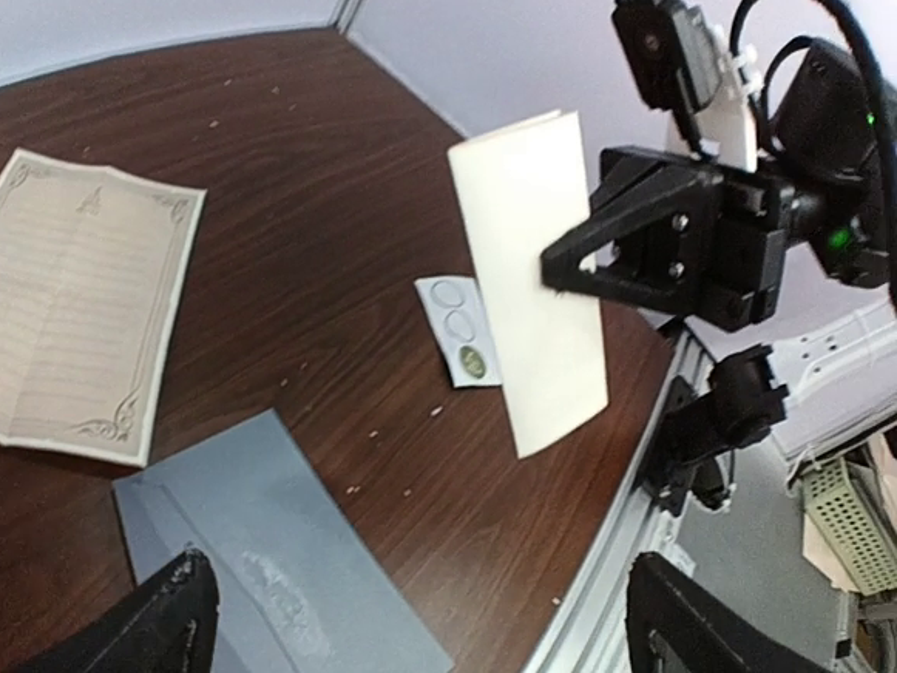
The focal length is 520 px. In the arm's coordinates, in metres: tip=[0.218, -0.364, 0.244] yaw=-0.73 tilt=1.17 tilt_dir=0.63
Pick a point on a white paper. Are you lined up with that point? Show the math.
White paper: at (521, 186)
Spot straight below the gripper: (243, 636)
Gap right in the image ≈ 0.031 m
Gap up in the image ≈ 0.130 m
Image right, in the arm's axes = (cos(yaw), sin(yaw)) = (cos(-0.73), sin(-0.73)) = (0.745, -0.667)
Image up, in the arm's axes = (-sin(yaw), cos(yaw)) = (0.667, 0.745)
Move = gap right × image right + gap up × image up = 0.031 × (0.745, -0.667) + 0.130 × (0.667, 0.745) = (0.110, 0.076) m
New position = tip + move = (0.218, -0.364) + (0.110, 0.076) = (0.328, -0.288) m
Length of the move = √(0.110² + 0.076²) = 0.134 m
Lined up (within 0.02 m)? 0.134 ≥ 0.02, so no
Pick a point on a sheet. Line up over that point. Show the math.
Sheet: at (40, 332)
Spot straight below the gripper: (243, 636)
Gap right in the image ≈ -0.176 m
Gap up in the image ≈ 0.154 m
Image right, in the arm's axes = (cos(yaw), sin(yaw)) = (cos(-0.73), sin(-0.73)) = (0.745, -0.667)
Image up, in the arm's axes = (-sin(yaw), cos(yaw)) = (0.667, 0.745)
Move = gap right × image right + gap up × image up = -0.176 × (0.745, -0.667) + 0.154 × (0.667, 0.745) = (-0.028, 0.232) m
New position = tip + move = (0.218, -0.364) + (-0.028, 0.232) = (0.190, -0.132) m
Length of the move = √((-0.028)² + 0.232²) = 0.234 m
Lined up before moving (within 0.02 m)? 0.234 ≥ 0.02, so no
